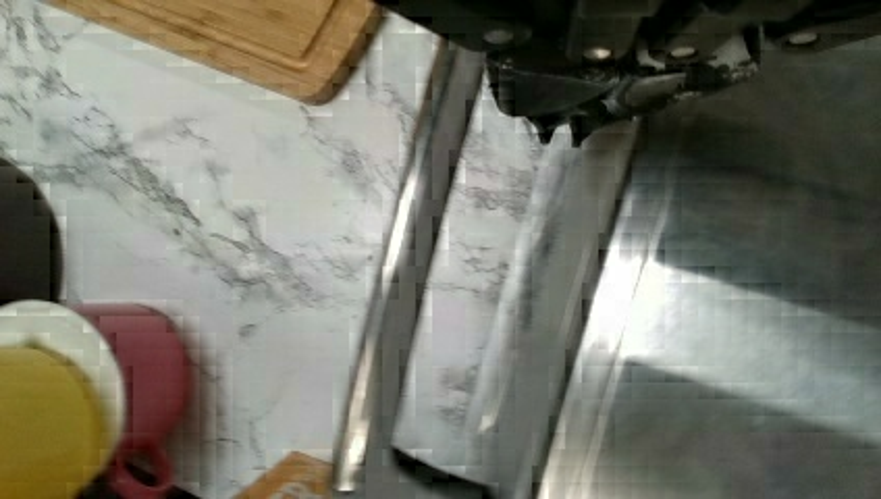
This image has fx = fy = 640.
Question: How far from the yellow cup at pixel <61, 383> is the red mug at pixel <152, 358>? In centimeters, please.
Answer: 6.1

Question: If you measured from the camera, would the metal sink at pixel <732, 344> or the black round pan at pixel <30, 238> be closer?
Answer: metal sink

